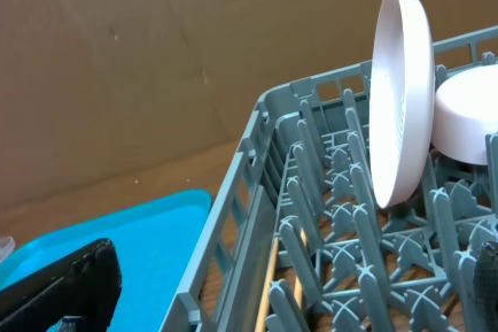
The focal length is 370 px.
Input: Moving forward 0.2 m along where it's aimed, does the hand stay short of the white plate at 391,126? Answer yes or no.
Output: yes
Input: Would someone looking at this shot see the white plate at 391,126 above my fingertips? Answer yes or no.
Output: yes
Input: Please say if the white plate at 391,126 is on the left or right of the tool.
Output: right
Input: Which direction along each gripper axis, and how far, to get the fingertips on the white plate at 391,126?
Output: 0.096 m right; 0.088 m down; 0.270 m forward
